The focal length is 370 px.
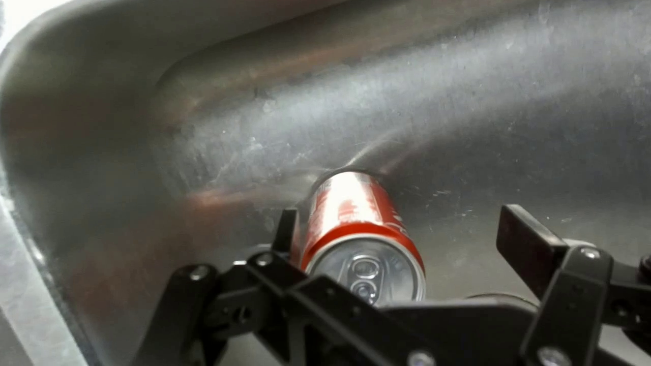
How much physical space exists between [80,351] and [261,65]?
0.179m

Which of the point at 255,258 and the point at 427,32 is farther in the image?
the point at 427,32

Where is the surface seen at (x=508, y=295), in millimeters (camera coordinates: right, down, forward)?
(137, 84, 282)

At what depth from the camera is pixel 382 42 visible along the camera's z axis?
237mm

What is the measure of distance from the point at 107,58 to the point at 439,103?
18.8cm

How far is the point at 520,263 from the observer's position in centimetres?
14.4

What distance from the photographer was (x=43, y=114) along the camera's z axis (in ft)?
0.457

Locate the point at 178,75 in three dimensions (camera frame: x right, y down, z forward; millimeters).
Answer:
(-96, -69, 238)

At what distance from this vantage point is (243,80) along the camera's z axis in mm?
244

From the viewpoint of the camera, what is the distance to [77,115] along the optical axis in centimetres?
16.0

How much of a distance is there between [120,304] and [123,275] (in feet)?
0.046

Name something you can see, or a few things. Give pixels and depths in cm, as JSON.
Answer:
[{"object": "red can", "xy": [353, 214], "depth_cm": 17.7}]

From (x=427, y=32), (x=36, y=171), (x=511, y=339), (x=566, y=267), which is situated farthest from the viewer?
(x=427, y=32)

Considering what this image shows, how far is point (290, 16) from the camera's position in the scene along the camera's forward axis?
0.730ft

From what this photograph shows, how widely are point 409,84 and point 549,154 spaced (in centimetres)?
10.7

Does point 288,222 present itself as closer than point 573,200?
Yes

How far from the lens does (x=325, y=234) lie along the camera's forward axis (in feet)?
0.550

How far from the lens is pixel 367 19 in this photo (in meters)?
0.233
